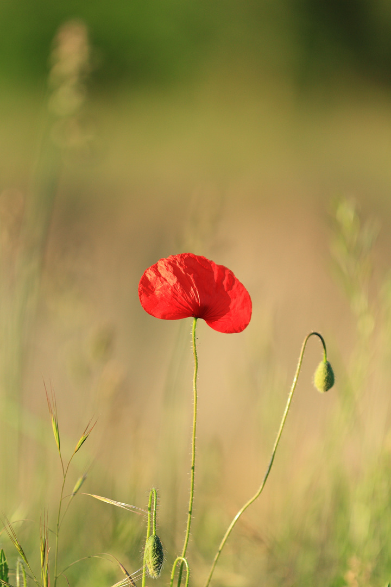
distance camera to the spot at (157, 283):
39.5 centimetres.
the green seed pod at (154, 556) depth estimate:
37.7 centimetres.
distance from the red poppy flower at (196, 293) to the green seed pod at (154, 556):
13.8 centimetres.
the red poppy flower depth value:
39.4 centimetres.
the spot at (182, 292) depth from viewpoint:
39.4 centimetres.
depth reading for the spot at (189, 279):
39.3 centimetres.
